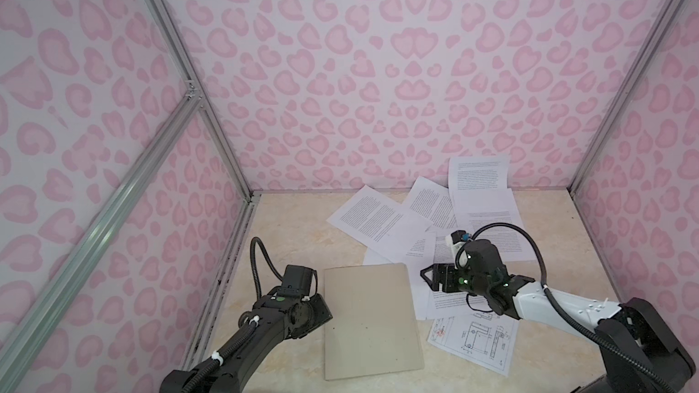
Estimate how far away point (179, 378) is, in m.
0.432
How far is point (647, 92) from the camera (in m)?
0.914
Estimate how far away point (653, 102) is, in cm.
89.6
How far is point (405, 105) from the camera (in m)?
1.022
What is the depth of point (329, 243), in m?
1.099
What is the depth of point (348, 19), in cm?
84.7
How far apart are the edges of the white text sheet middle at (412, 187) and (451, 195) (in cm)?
14.0
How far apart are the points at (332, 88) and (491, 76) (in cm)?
44.9
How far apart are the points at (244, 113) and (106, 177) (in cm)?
44.0
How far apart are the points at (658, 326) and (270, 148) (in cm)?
108.5
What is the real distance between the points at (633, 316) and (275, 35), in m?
0.966
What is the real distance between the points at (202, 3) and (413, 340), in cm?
96.9
